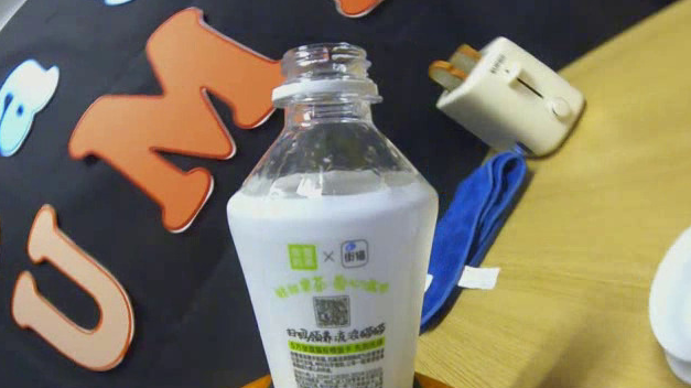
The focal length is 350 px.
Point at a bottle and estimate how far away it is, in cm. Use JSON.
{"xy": [333, 205], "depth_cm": 7.9}
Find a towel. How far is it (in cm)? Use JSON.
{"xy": [470, 222], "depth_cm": 46.4}
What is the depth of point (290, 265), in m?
0.084
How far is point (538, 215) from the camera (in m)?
0.384
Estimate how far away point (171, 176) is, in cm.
51.1
